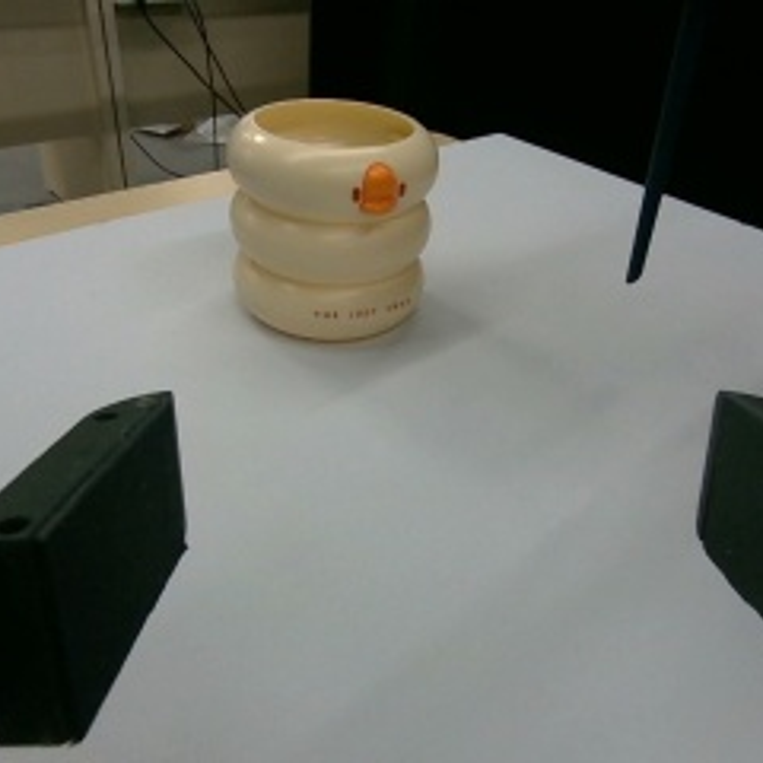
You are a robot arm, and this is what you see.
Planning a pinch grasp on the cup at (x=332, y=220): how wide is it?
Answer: Approximately 9.8cm.
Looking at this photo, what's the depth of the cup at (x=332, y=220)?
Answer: Approximately 31.6cm.
